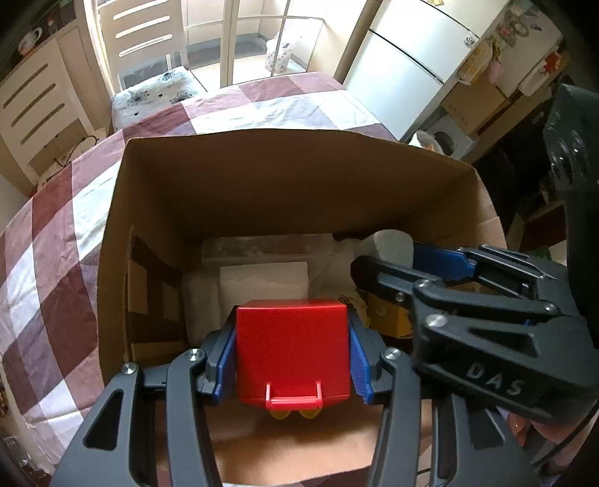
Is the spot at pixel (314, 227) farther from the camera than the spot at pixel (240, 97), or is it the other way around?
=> The spot at pixel (240, 97)
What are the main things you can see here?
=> I can see a gripper holding a red object, a cardboard box with several items in it, a table with a checked cloth, white chairs and a white fridge.
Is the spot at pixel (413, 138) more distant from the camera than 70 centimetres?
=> Yes
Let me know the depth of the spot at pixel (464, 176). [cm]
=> 13.5 centimetres
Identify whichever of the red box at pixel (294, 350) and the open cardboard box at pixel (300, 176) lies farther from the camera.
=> The open cardboard box
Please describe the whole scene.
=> A dark gripper with blue pads holds a red, boxy object over an open cardboard box that has white and yellowish items inside. The box sits on a table with a maroon and white checked cloth. Behind it are white slatted chairs, a glass door or window area and a white fridge with things hanging on its side.
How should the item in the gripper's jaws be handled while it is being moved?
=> Keep a steady, gentle grip on its sides and lift it clear of the surrounding walls before moving it sideways.
